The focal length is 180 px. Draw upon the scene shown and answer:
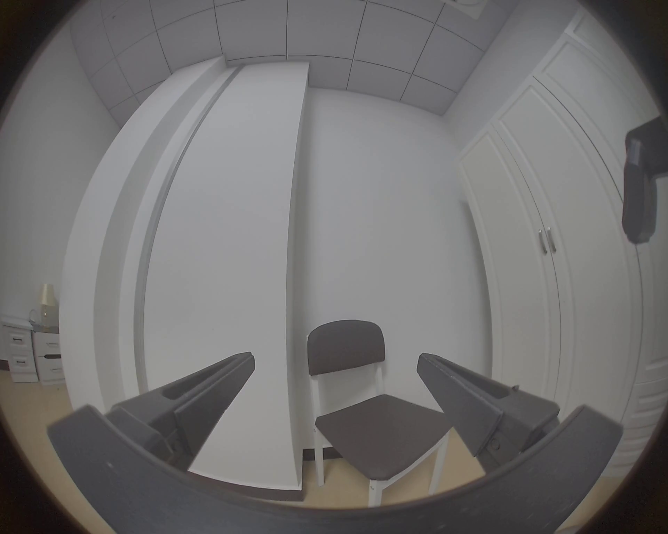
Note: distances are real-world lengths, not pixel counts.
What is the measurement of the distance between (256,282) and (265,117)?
90.2 cm

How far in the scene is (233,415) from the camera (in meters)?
0.476

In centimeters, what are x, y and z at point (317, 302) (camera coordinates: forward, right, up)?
(88.7, -8.2, -16.7)

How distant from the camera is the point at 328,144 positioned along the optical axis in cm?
112.1

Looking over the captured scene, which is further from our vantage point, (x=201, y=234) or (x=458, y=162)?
(x=458, y=162)

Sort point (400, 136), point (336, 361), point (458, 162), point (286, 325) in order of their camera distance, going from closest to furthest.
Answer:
point (286, 325) < point (336, 361) < point (458, 162) < point (400, 136)

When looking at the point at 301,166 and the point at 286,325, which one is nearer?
the point at 286,325

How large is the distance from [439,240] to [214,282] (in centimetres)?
124.8

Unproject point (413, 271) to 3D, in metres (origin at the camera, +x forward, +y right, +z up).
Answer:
(0.999, 0.465, -0.016)

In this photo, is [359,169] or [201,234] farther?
[359,169]

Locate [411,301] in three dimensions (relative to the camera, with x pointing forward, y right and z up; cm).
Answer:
(95.7, 43.2, -18.7)

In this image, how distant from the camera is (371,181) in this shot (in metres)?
1.093

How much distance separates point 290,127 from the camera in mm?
772

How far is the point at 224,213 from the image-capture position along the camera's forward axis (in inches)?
24.89

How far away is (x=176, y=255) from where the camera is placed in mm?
572

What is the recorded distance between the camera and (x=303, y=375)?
796 mm

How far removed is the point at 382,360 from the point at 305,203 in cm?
92.2

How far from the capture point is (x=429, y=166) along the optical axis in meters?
1.226

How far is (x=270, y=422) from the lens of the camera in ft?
1.605

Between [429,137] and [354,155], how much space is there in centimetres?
89.5

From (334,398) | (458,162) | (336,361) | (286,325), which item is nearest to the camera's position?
(286,325)

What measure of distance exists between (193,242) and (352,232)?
2.525ft

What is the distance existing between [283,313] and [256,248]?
251mm
